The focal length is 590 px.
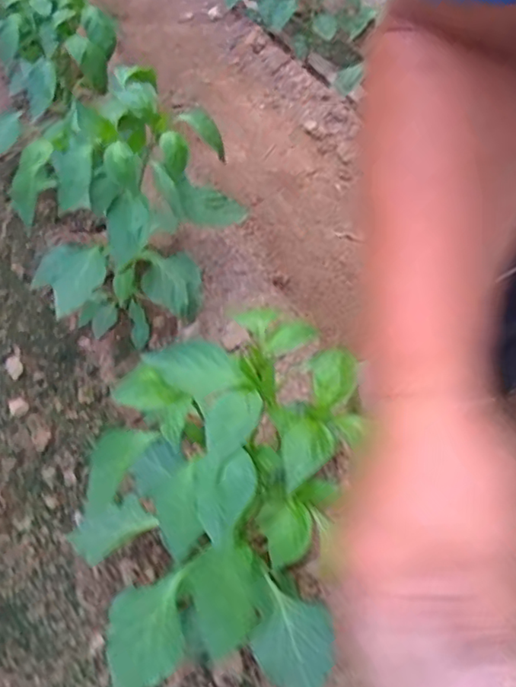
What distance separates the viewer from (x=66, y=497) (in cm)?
73.5

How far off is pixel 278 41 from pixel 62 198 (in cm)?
137.6

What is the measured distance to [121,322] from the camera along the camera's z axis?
0.916 metres

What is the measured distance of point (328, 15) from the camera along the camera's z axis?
1.817m

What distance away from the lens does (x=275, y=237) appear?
111.4cm

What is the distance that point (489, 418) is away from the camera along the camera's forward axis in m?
0.274

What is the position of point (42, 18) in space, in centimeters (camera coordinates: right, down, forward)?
(-36.3, -54.7, 94.3)

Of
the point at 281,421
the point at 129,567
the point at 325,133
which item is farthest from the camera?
the point at 325,133

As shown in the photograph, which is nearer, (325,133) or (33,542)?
(33,542)

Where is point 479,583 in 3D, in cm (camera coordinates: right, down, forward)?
(9.0, 9.7, 25.0)

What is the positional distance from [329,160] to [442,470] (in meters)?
1.178

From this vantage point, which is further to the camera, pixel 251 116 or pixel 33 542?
pixel 251 116

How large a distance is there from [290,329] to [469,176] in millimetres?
232

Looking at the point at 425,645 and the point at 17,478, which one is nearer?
the point at 425,645

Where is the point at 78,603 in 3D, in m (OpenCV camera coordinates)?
(-0.201, 0.290, 0.668)

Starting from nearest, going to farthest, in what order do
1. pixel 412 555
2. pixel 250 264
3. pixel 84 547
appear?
1. pixel 412 555
2. pixel 84 547
3. pixel 250 264

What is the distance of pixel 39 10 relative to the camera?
0.945 metres

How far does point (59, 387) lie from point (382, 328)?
0.660 metres

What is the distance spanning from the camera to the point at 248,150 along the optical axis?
137.7cm

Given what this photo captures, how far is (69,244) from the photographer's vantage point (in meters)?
1.040

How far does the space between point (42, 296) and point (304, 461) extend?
0.686m

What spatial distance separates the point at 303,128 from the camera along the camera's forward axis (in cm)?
142.2

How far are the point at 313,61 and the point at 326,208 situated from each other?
84.1 cm
